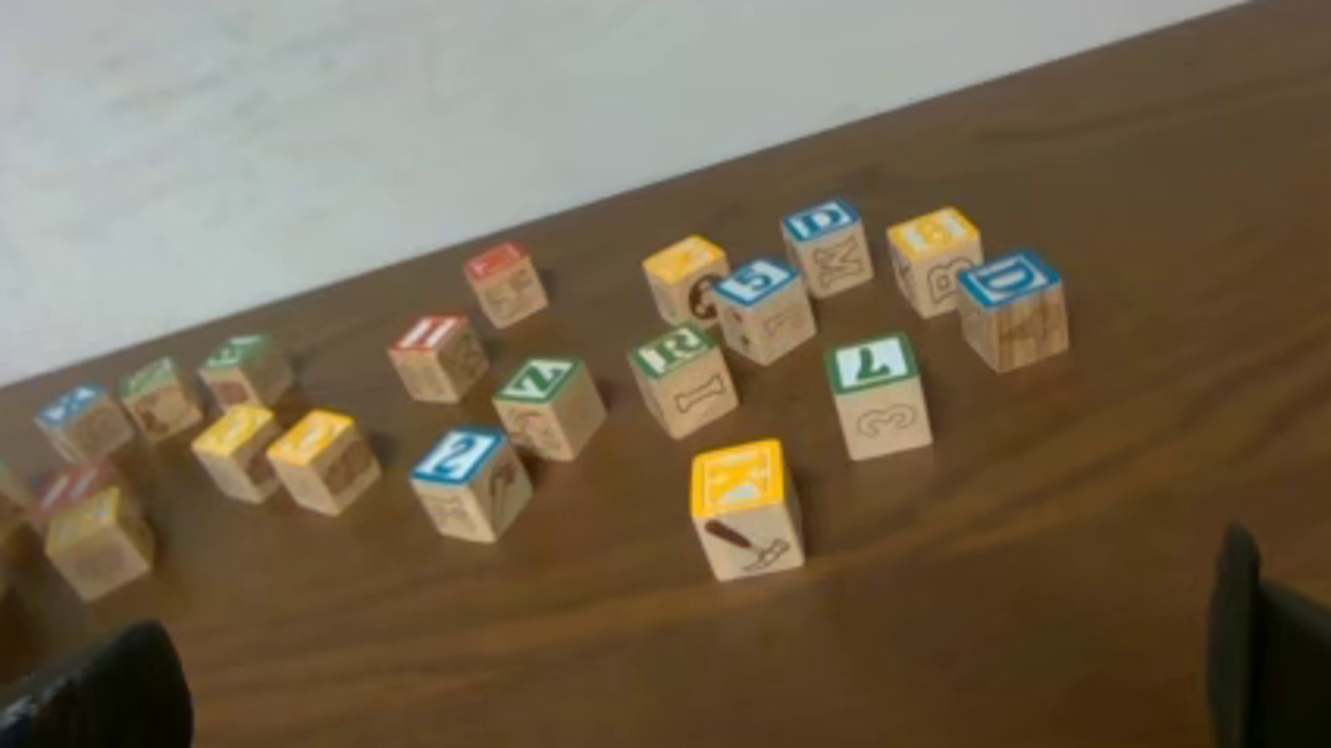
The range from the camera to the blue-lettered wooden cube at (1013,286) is 37.1 centimeters.
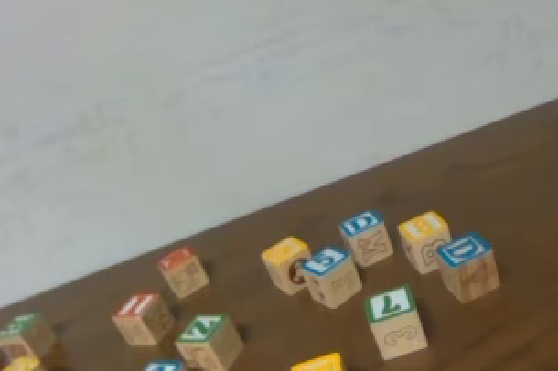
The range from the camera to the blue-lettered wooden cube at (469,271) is 38.7 centimeters.
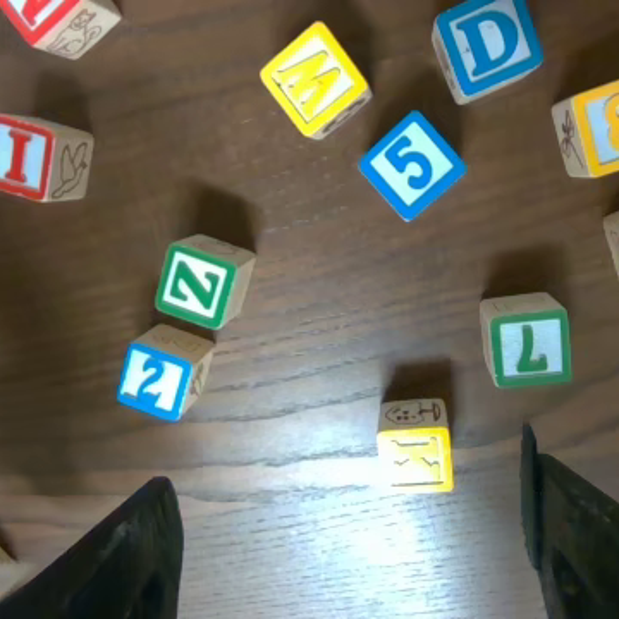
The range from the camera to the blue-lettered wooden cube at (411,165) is 20.6 centimeters.
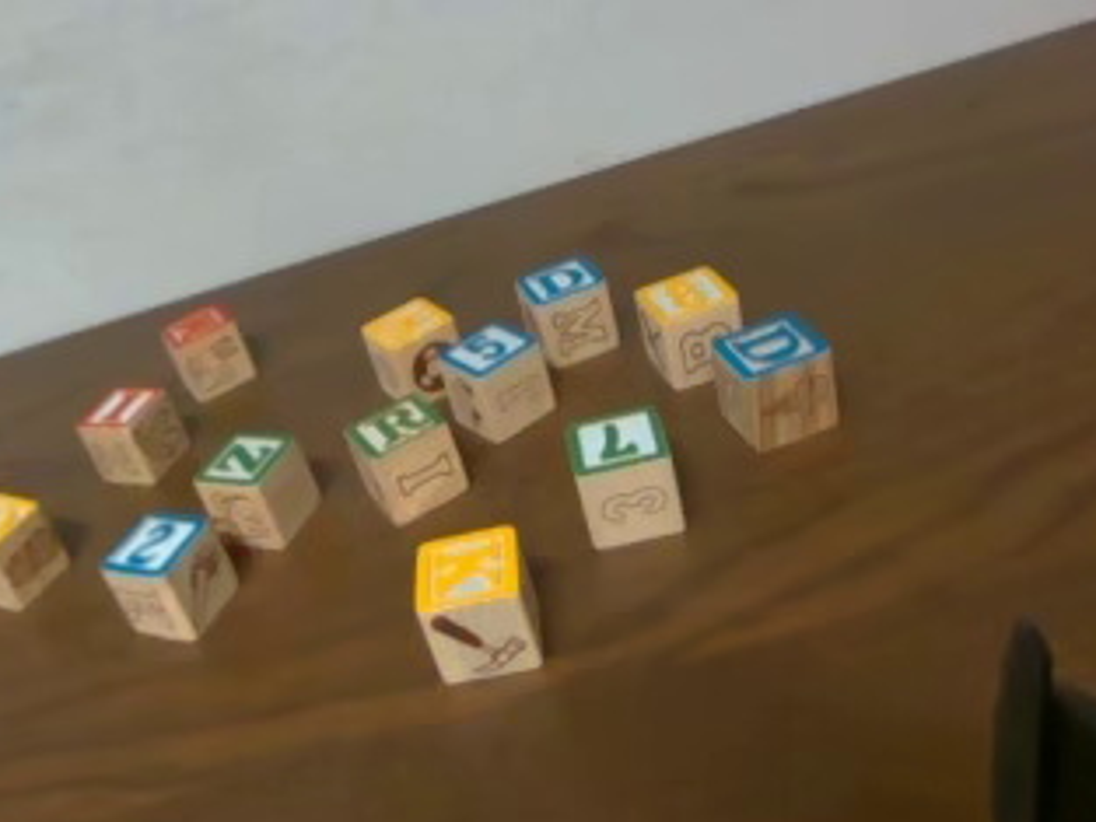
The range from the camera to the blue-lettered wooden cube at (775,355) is 37.1 centimeters.
